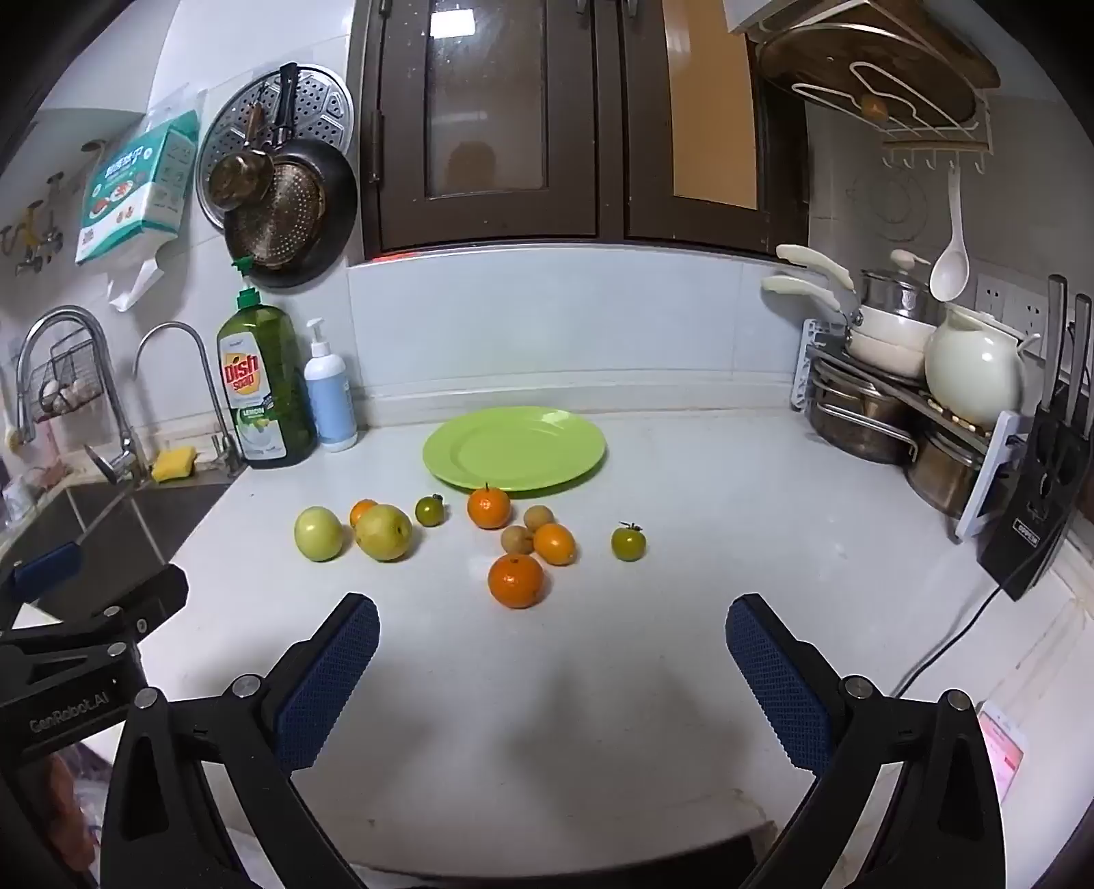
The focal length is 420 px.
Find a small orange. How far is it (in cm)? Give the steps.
Pixel: (514, 578)
Endpoints: (488, 581), (542, 581)
Size in the image = 542 - 488 = 54 px
Real size ≈ 4.0 cm
Depth = focal length · real size / size in the image = 420 · 4.0 / 54 = 31.1 cm
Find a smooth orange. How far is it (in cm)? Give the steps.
Pixel: (487, 505)
Endpoints: (467, 507), (510, 507)
Size in the image = 510 - 467 = 43 px
Real size ≈ 4.0 cm
Depth = focal length · real size / size in the image = 420 · 4.0 / 43 = 39.1 cm
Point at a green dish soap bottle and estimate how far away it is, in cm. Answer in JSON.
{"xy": [256, 340], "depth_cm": 41.8}
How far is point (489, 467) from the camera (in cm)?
48.9
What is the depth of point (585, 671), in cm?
25.9
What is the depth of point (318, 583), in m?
0.323
